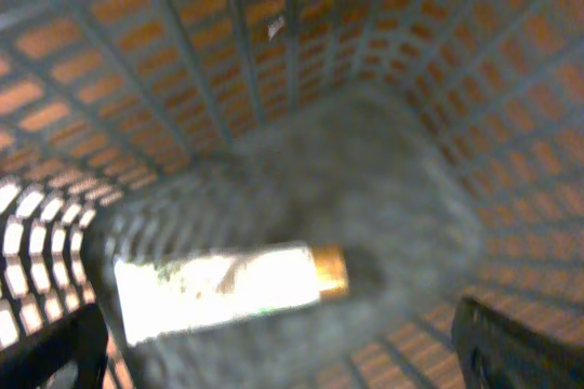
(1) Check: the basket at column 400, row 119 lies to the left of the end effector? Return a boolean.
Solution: False
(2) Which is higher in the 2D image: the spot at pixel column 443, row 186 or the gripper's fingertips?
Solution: The spot at pixel column 443, row 186
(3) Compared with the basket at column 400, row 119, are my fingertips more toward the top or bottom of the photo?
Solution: Bottom
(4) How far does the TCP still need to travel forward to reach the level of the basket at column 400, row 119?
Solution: 292 mm
